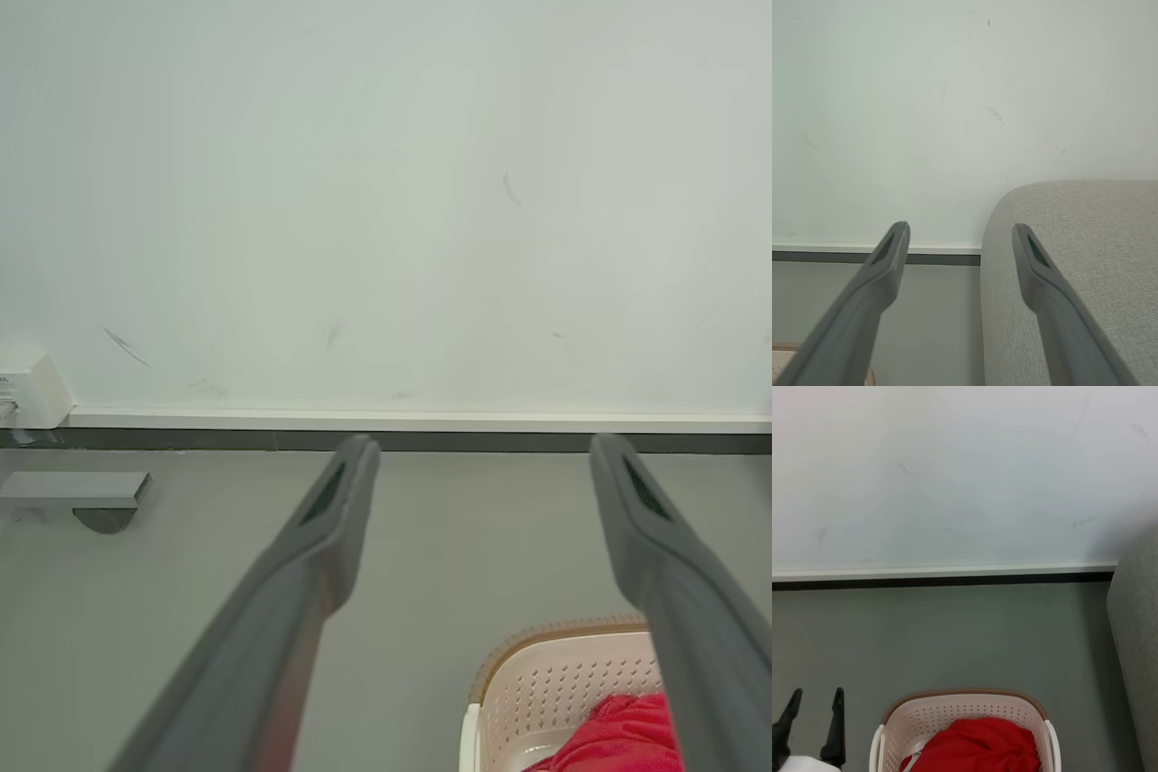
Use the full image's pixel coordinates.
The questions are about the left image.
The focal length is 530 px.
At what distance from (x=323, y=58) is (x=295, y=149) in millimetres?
90

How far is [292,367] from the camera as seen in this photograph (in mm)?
726

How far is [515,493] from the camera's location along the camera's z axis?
0.693 metres

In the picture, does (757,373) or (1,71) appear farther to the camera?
(757,373)

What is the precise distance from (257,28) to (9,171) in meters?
0.319

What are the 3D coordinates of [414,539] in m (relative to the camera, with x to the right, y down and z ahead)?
(0.037, 0.191, 0.646)

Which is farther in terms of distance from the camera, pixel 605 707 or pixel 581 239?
pixel 581 239

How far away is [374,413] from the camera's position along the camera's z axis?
29.62 inches

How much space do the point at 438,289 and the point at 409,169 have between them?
13.7 cm

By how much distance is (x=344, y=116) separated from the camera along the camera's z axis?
0.540 meters

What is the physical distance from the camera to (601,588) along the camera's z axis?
56.3cm

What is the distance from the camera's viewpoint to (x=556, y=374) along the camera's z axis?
0.683m

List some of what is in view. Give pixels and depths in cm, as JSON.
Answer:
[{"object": "basket", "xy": [558, 688], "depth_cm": 41.5}]

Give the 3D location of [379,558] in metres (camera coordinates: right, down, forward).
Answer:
(-0.006, 0.208, 0.630)

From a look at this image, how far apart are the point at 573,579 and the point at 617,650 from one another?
0.621 ft

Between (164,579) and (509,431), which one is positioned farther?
(509,431)

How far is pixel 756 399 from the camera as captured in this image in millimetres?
668

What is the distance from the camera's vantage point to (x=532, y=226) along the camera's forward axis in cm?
57.3
